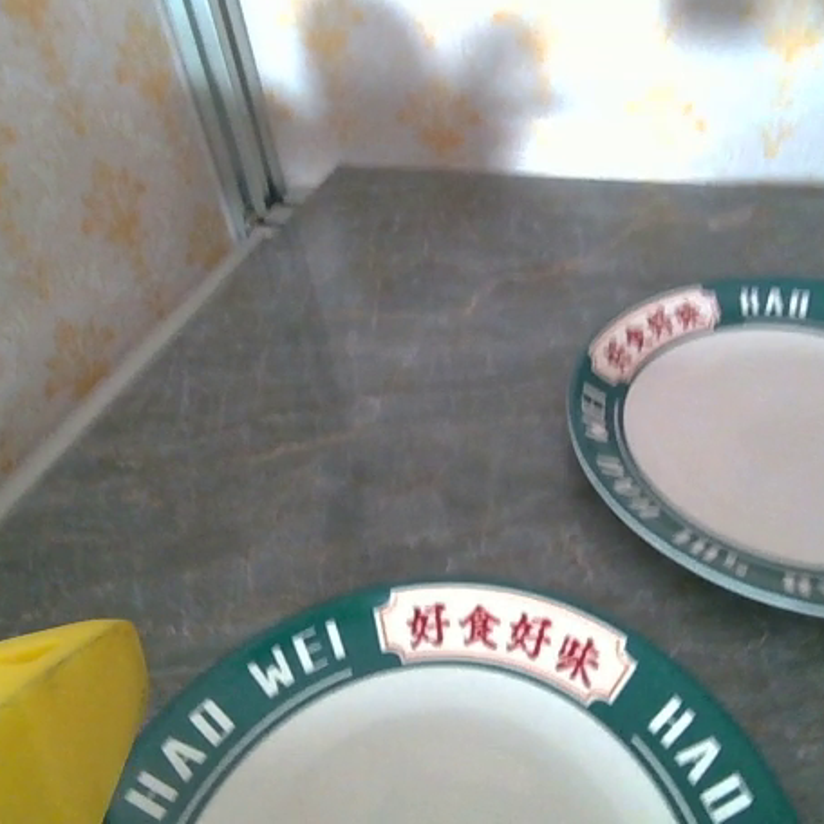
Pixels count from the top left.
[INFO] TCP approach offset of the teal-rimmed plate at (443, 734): 6.8 cm
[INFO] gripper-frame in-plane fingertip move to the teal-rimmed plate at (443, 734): 1.0 cm left and 10.1 cm down
